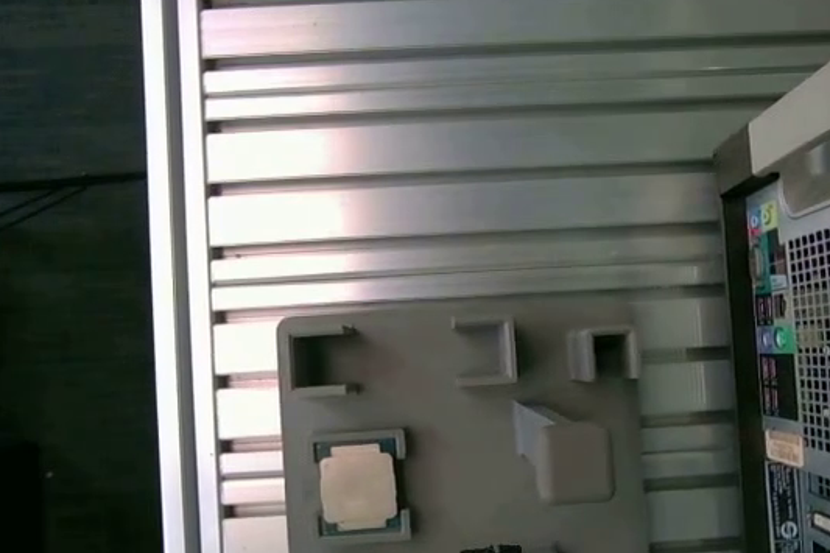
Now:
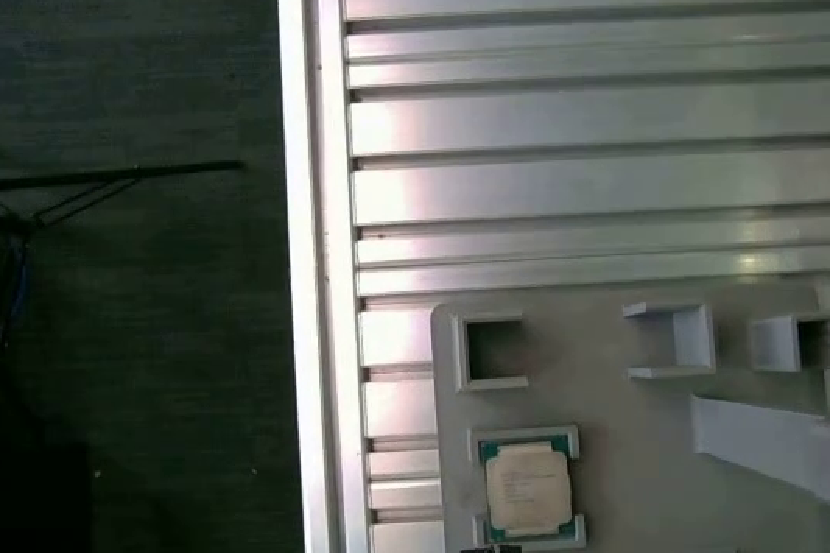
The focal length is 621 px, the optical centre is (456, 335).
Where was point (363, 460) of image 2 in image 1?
[217, 460]
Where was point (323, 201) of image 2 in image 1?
[182, 224]
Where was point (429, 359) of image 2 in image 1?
[275, 368]
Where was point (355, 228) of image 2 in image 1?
[212, 248]
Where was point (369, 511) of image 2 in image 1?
[223, 507]
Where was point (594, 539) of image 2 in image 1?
[419, 532]
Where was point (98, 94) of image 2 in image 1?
[52, 101]
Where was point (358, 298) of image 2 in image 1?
[215, 312]
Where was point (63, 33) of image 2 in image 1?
[16, 41]
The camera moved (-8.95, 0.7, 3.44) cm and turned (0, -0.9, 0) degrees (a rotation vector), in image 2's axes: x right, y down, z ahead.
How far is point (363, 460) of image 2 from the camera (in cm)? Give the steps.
Match in image 1: (217, 460)
Lens distortion: small
Without the rotation = (217, 460) rotated by (0, 0.9, 0) degrees = (228, 459)
Parallax in x = 228 - 363 = -135 px
Pixels from centre = 228 - 456 = -228 px
Depth = (focal length * move right - pixels from centre * move ahead) / parallax = (621 * (-8.95) - (-228) * 3.44) / (-135) = (-5557.95 - (-784.32)) / (-135) = -4773.63 / (-135) = 35.4 cm
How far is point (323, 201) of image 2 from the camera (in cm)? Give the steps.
Match in image 1: (182, 224)
Lens distortion: small
Without the rotation = (182, 224) rotated by (0, 0.9, 0) degrees = (194, 225)
Parallax in x = 194 - 323 = -129 px
Pixels from centre = 194 - 456 = -262 px
Depth = (focal length * move right - pixels from centre * move ahead) / parallax = (621 * (-8.95) - (-262) * 3.44) / (-129) = (-5557.95 - (-901.28)) / (-129) = -4656.67 / (-129) = 36.1 cm
